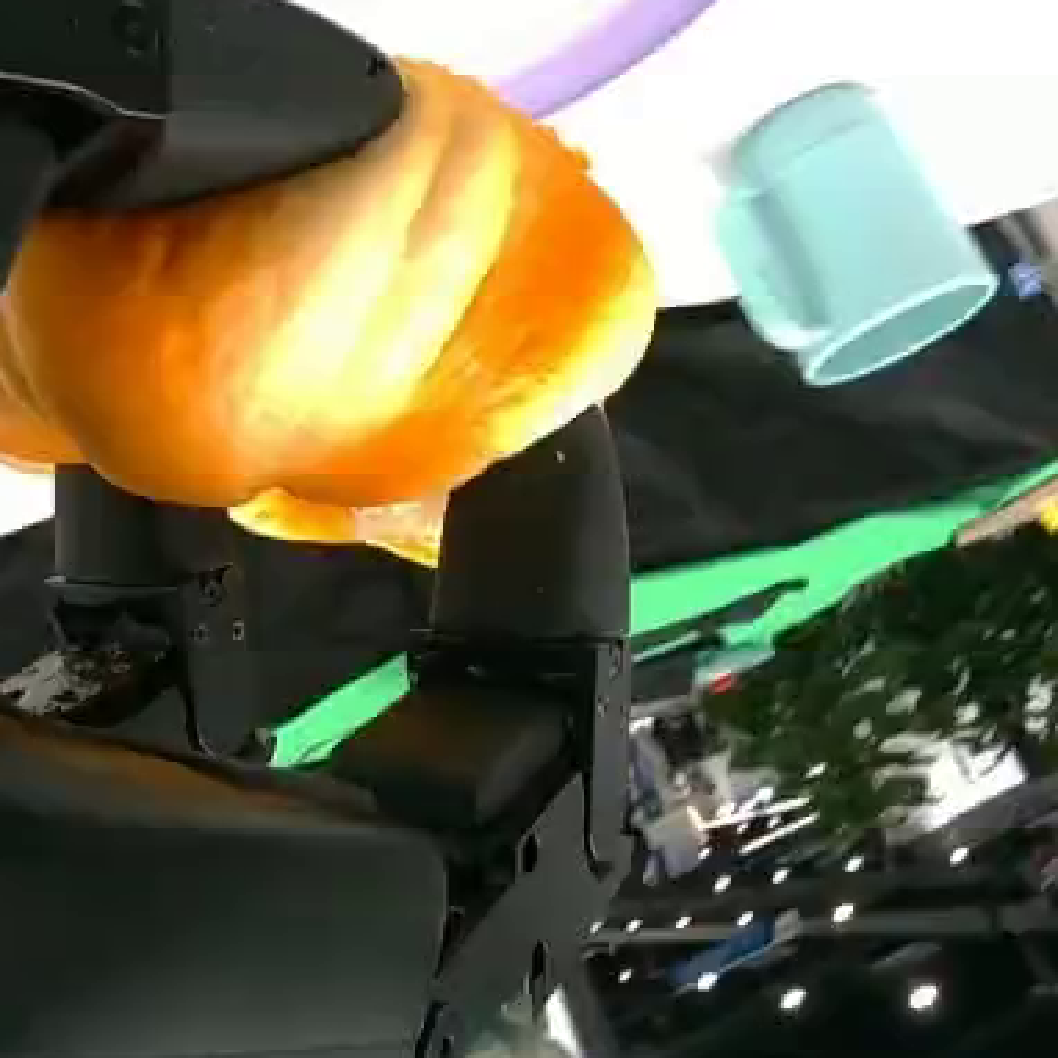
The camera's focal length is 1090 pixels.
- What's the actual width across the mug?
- Side to side, the width of the mug is about 0.081 metres.
